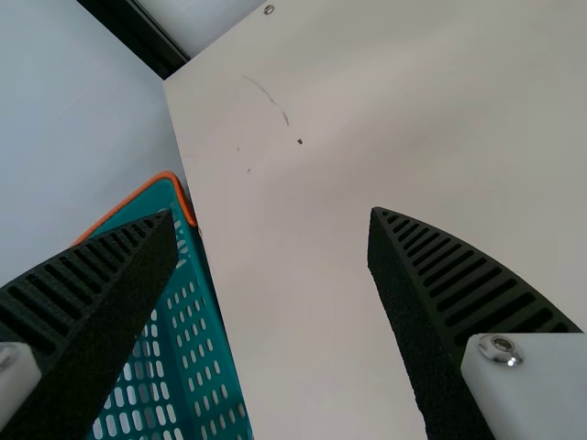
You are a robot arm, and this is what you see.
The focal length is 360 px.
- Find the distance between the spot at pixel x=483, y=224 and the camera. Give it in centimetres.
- Close to 24.3 centimetres.
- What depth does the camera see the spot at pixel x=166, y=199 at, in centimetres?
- Depth: 47.6 centimetres.
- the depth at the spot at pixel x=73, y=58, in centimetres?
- Estimated at 46.2 centimetres.
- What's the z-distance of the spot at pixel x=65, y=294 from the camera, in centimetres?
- Roughly 8.3 centimetres.
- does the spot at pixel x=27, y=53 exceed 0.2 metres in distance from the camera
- yes
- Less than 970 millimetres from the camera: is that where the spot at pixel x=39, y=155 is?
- yes
